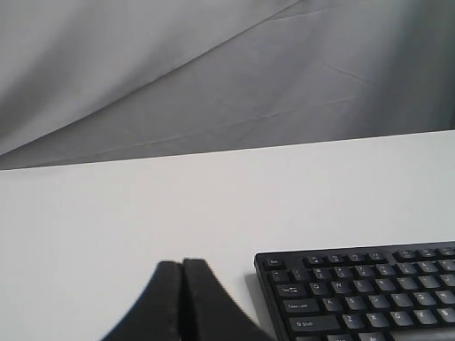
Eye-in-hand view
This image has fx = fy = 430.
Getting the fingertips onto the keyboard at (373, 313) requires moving 14.7 cm right, 13.2 cm down and 18.1 cm forward.
